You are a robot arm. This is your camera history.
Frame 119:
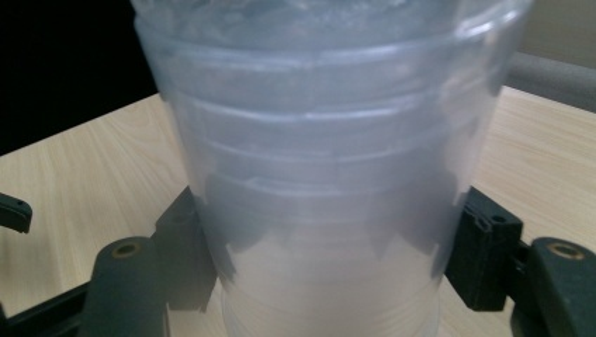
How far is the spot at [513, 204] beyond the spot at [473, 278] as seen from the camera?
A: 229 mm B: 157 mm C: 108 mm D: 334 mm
B
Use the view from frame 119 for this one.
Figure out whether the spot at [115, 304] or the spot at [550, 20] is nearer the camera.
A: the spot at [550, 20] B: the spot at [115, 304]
B
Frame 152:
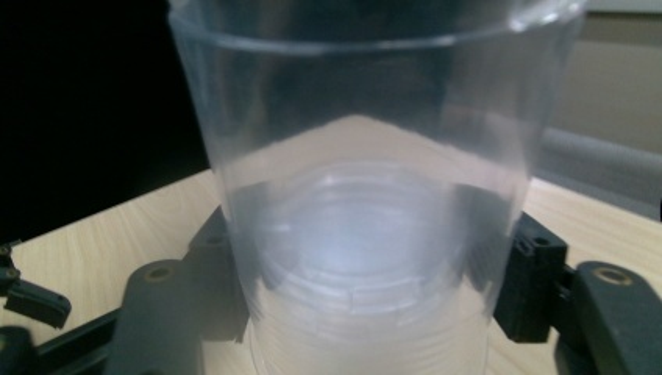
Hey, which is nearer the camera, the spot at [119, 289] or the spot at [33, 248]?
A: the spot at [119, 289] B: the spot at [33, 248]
A
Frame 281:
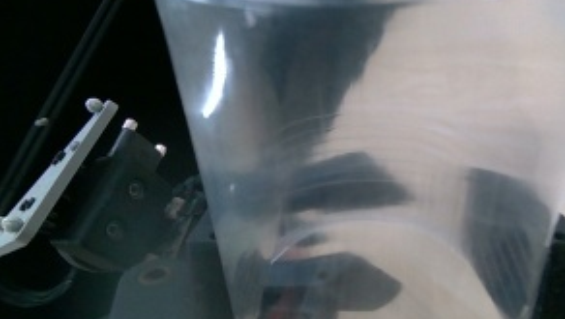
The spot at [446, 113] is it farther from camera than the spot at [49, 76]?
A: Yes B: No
B
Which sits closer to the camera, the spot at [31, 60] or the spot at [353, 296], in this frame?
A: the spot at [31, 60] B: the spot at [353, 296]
B
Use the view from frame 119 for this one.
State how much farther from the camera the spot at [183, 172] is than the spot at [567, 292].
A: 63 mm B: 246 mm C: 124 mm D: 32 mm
B
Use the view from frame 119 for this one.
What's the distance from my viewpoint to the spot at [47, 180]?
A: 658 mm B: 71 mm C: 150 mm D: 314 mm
D
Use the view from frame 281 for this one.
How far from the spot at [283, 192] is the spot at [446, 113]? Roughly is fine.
26 mm
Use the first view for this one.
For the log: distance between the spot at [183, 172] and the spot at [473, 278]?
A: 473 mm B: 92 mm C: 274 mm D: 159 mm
C
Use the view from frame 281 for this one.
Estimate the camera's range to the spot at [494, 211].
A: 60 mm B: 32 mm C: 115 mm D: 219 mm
A
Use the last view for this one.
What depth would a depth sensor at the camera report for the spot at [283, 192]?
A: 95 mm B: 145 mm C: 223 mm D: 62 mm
D
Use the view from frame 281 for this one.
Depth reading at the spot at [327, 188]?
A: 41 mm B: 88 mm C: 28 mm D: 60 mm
D
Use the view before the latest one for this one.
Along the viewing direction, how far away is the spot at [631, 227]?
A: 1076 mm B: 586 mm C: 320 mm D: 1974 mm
C
